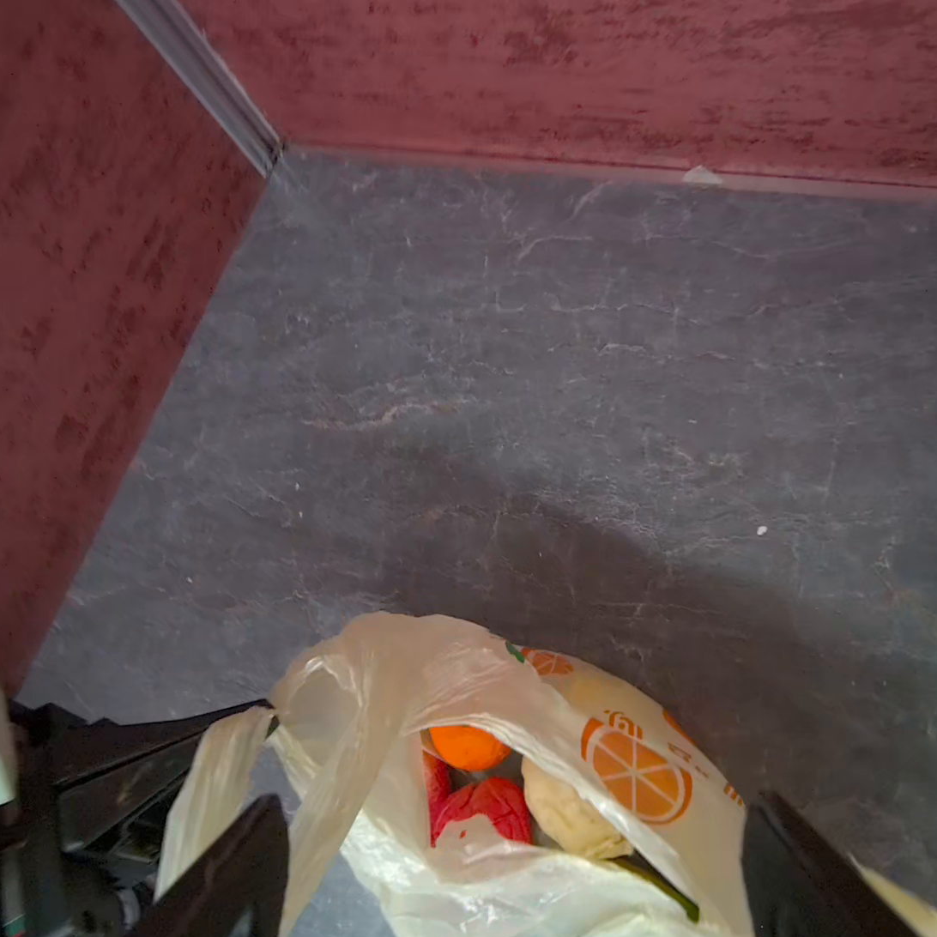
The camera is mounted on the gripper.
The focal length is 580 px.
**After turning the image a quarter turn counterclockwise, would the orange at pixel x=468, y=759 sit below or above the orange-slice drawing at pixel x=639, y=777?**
below

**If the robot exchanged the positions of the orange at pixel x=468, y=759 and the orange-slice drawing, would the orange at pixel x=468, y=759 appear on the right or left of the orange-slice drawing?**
right

